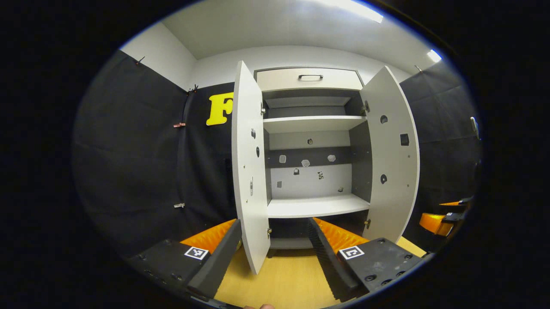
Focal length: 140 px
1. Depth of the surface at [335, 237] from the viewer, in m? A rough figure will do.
The distance between the lens and the surface at [335, 237] is 0.09 m.
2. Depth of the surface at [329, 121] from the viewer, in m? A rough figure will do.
The distance between the lens and the surface at [329, 121] is 0.59 m.
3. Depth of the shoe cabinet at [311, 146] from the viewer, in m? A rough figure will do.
The distance between the lens and the shoe cabinet at [311, 146] is 0.80 m.
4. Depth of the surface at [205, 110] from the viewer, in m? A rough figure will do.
The distance between the lens and the surface at [205, 110] is 0.97 m.
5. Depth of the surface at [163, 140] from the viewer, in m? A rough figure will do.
The distance between the lens and the surface at [163, 140] is 0.74 m.
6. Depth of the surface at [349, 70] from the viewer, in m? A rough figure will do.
The distance between the lens and the surface at [349, 70] is 0.49 m.
